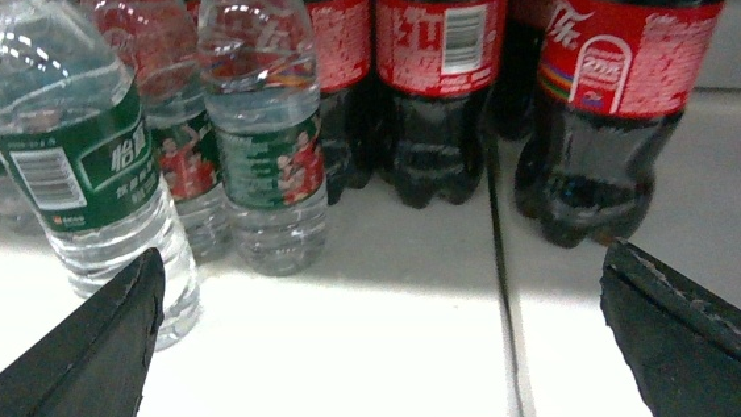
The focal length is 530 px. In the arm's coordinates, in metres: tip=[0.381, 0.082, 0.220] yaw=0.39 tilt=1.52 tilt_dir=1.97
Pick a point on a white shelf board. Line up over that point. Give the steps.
White shelf board: at (566, 415)
Spot straight below the gripper: below the picture
Offset right in the picture ~ 0.094 m
Offset up in the picture ~ 0.067 m
Picture right, in the arm's axes = (cos(yaw), sin(yaw)) = (cos(0.39), sin(0.39)) = (0.925, 0.380)
Picture up, in the arm's axes = (-sin(yaw), cos(yaw)) = (-0.380, 0.925)
Move = offset right * picture right + offset up * picture up = 0.094 * (0.925, 0.380) + 0.067 * (-0.380, 0.925) = (0.061, 0.098) m
Target = tip + move = (0.381, 0.082) + (0.061, 0.098) = (0.442, 0.180) m
Distance to move = sqrt(0.061**2 + 0.098**2) = 0.115 m
Already lined up (within 0.02 m)? 0.115 >= 0.02, so no
